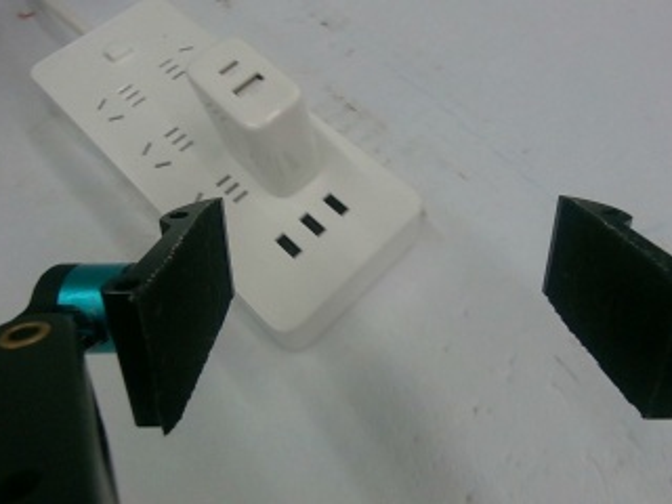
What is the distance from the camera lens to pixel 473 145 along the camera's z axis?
0.248 metres

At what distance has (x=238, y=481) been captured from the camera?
0.183m

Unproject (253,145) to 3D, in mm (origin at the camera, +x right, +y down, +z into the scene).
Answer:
(-32, -41, 178)

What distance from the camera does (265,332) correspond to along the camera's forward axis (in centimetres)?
21.0

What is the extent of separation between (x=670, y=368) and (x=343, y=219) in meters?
0.139

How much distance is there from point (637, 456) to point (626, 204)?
12.0cm

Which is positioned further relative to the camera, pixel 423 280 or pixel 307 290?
pixel 423 280

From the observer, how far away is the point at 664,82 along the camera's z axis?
0.848 feet

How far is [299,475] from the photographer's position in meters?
0.183

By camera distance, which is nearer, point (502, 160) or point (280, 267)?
point (280, 267)

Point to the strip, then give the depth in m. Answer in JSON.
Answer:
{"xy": [133, 99], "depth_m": 0.239}

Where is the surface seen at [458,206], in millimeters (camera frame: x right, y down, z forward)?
(63, -23, 231)

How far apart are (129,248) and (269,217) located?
0.273ft

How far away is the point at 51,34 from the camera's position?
1.021 feet

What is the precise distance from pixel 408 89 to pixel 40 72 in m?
0.205

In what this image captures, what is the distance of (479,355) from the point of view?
0.198m

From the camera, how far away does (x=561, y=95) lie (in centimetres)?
25.9

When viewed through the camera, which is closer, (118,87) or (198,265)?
(198,265)
